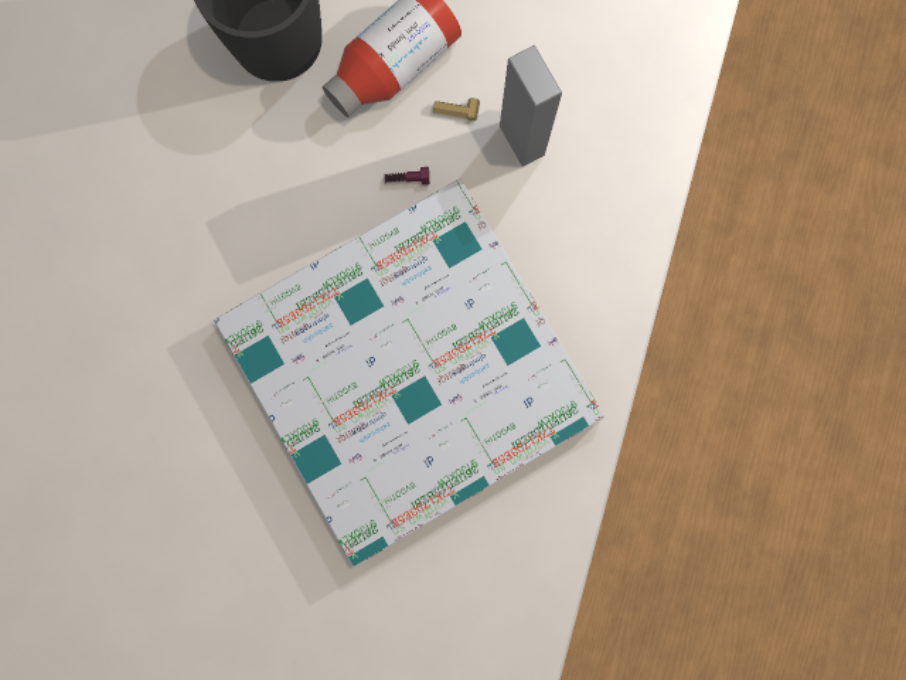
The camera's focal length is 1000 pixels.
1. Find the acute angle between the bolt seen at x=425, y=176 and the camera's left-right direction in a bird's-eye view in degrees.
3 deg
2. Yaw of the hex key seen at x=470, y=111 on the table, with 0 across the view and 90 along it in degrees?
10 deg
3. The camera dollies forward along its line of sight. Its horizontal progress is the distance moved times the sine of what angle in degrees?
7 deg
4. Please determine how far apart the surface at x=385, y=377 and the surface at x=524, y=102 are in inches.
8.7 in
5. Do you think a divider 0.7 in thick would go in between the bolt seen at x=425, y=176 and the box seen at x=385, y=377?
no
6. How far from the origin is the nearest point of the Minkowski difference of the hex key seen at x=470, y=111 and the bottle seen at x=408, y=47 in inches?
0.9 in
